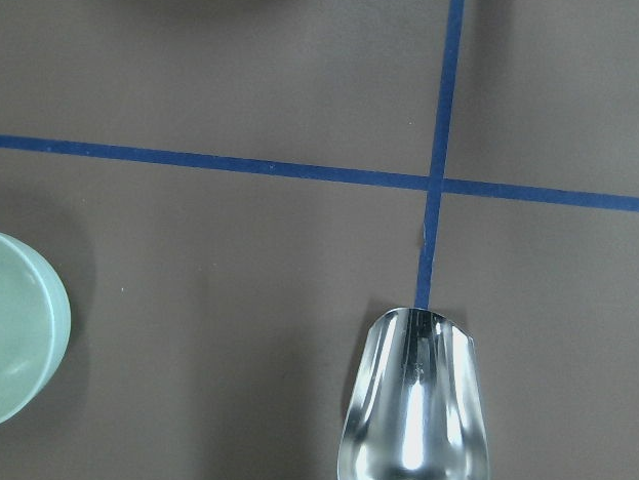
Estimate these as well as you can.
* **measured depth of the polished metal scoop at 414,402 (mm):** 316
* **pixel 412,288 depth estimate (mm):** 339
* **distance between pixel 23,126 and the polished metal scoop at 414,402 (mm):** 349
